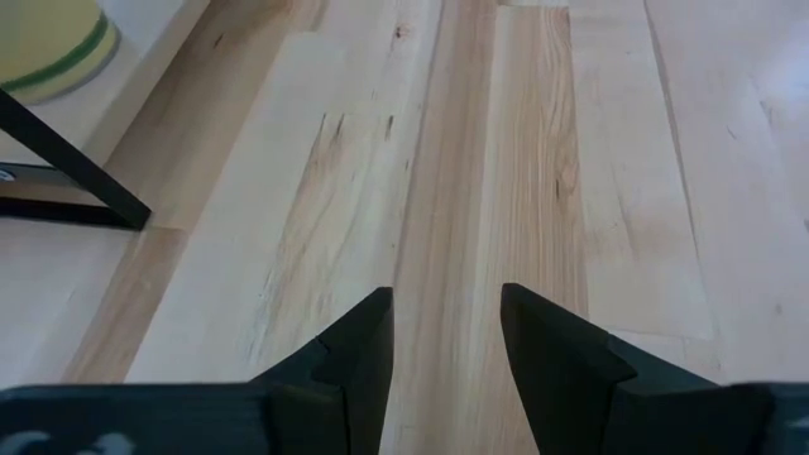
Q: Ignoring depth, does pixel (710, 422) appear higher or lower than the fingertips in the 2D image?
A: Lower
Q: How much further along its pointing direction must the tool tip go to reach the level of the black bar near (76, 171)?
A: 2.4in
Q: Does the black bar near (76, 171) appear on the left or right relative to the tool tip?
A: Left
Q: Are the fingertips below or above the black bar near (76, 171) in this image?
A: Below
